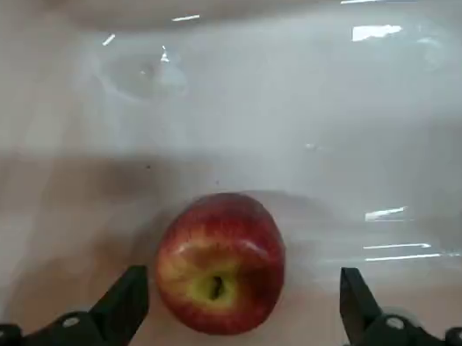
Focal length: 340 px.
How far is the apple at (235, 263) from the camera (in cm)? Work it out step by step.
Actual span ≈ 6.8 cm
Edge pixels: (156, 263), (284, 263)
Span in the image = 284 - 156 = 128 px
Depth = focal length · actual span / span in the image = 340 · 6.8 / 128 = 18.1 cm
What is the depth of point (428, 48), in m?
0.21
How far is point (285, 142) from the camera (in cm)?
22.5
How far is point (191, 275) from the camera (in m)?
0.18
